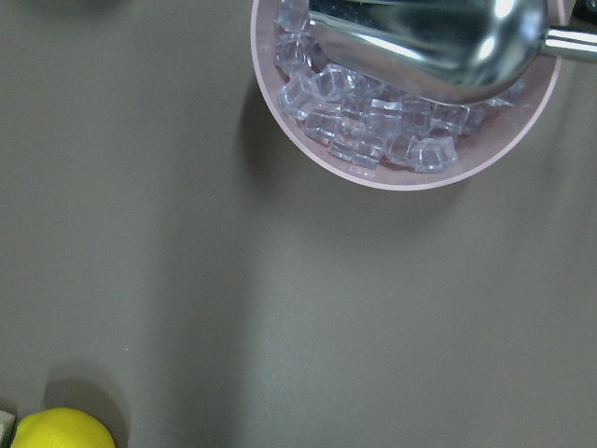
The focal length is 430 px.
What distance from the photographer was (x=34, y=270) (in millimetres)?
391

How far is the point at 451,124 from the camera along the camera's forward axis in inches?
12.71

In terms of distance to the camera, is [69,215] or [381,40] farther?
[69,215]

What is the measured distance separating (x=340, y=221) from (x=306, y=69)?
13.5cm

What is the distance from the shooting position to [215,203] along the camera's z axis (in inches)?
15.17

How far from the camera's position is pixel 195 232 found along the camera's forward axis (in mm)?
388

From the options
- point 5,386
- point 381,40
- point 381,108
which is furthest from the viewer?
point 5,386

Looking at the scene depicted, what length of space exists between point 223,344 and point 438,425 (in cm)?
21.4

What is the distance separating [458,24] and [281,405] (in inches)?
13.47

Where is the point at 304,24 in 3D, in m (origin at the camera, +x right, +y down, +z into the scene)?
(0.004, -0.144, 0.313)

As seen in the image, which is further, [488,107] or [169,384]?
[169,384]

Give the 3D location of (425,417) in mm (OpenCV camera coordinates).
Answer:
(118, 182, 402)

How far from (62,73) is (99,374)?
27.3cm

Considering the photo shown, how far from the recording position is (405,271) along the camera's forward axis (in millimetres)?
390

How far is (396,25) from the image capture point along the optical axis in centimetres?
28.1

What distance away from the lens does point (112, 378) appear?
0.399 meters

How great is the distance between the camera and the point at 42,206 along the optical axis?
386 millimetres

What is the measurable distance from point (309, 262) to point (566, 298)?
23.6 cm

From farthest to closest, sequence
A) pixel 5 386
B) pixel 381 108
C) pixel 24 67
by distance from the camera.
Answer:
pixel 5 386, pixel 24 67, pixel 381 108

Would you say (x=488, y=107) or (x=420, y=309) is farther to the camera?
(x=420, y=309)

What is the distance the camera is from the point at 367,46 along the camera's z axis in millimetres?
291

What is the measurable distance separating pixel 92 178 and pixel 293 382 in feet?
0.848

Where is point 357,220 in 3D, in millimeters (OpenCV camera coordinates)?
(52, -2, 387)
